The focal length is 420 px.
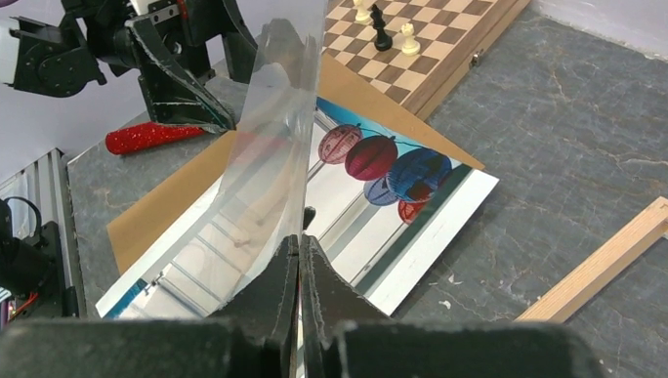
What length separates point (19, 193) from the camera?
70.4cm

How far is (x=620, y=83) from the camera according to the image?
18.66 inches

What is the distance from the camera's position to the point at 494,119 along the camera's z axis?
19.47 inches

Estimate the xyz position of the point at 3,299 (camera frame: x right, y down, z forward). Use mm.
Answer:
(-470, 157, 560)

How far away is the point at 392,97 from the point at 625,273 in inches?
11.86

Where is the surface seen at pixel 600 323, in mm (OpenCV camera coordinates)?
(208, 106, 343)

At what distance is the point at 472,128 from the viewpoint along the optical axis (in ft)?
1.631

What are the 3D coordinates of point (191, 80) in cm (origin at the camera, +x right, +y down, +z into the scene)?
(-12.8, -9.8, 37.2)

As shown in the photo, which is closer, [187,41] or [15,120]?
[187,41]

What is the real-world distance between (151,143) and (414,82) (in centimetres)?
41.0

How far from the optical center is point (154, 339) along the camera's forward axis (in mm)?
32

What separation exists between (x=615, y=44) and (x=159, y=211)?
0.597m

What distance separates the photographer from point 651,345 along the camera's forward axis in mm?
325

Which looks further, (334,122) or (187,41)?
(334,122)

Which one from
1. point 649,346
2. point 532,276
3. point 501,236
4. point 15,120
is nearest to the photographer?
point 649,346

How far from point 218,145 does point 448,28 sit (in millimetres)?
353

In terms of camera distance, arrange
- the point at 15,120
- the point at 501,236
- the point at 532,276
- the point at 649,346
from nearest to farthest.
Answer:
the point at 649,346, the point at 532,276, the point at 501,236, the point at 15,120

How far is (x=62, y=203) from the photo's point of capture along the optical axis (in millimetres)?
655

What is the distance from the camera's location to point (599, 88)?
0.478 metres

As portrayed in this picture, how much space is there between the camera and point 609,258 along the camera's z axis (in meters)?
0.351

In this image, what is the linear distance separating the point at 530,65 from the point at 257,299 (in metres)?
0.536

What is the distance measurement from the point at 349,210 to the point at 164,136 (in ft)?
1.155

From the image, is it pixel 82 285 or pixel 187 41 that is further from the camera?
pixel 82 285
